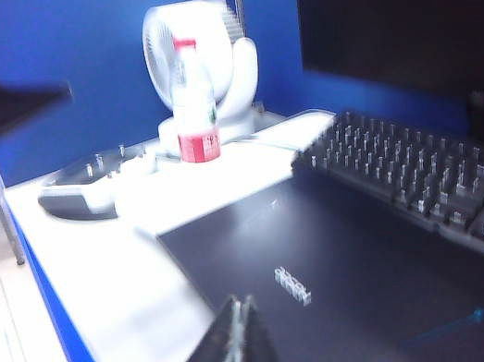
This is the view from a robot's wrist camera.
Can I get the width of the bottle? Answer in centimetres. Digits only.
5.8

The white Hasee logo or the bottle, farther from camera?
bottle

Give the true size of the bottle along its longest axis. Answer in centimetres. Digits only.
17.7

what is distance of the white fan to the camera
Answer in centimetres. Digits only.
79.7

